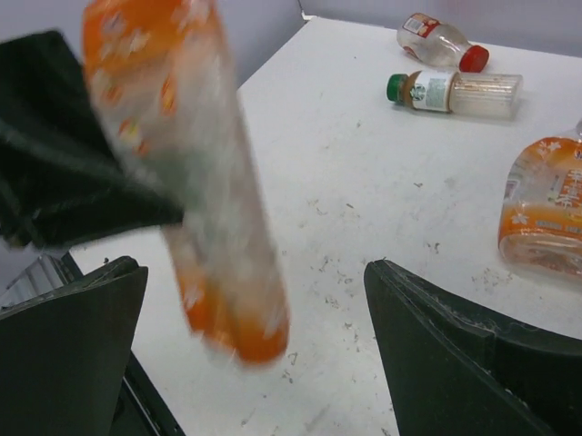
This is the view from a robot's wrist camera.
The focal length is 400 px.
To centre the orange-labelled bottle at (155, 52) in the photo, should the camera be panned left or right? Left.
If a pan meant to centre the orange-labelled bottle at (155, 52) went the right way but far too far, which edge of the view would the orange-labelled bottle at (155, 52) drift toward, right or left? Right.
